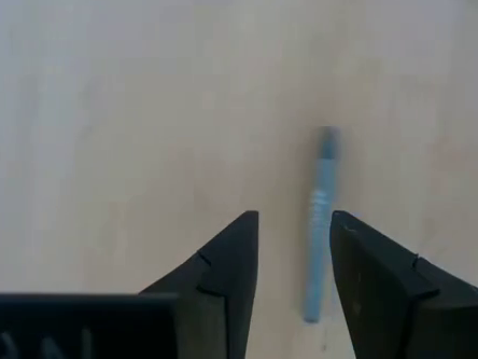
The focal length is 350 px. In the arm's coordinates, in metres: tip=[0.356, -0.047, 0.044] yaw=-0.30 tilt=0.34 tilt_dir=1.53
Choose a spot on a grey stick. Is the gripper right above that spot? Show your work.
Grey stick: at (319, 224)
Going straight down, the gripper lands at: (298, 207)
Gap right in the picture ~ 0.010 m
Gap up in the picture ~ -0.008 m
Picture right, in the arm's axes = (cos(yaw), sin(yaw)) = (cos(-0.30), sin(-0.30)) = (0.955, -0.296)
Picture up, in the arm's axes = (-sin(yaw), cos(yaw)) = (0.296, 0.955)
Move = gap right * picture right + gap up * picture up = 0.010 * (0.955, -0.296) + (-0.008) * (0.296, 0.955) = (0.007, -0.011) m
Target = tip + move = (0.356, -0.047) + (0.007, -0.011) = (0.363, -0.058) m
Distance to move = sqrt(0.007**2 + (-0.011)**2) = 0.013 m
Lined up (within 0.02 m)? 0.013 < 0.02, so yes
